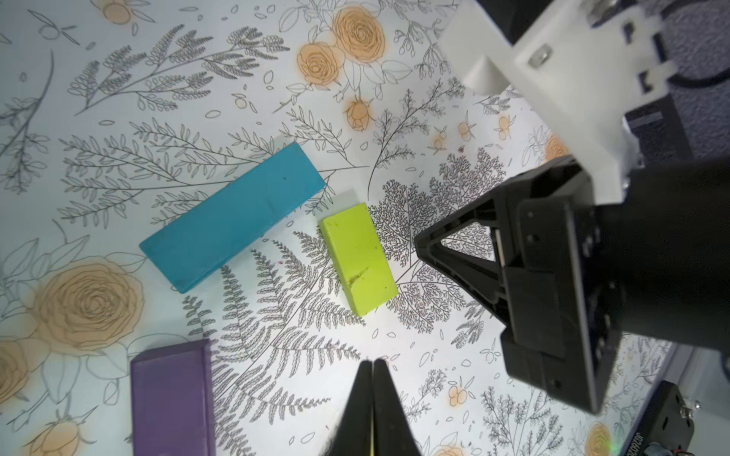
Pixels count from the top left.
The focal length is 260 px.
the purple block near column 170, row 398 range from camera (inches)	4.7
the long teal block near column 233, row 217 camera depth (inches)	5.2
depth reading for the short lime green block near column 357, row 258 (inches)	6.1
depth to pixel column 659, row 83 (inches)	2.9
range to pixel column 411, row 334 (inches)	7.2
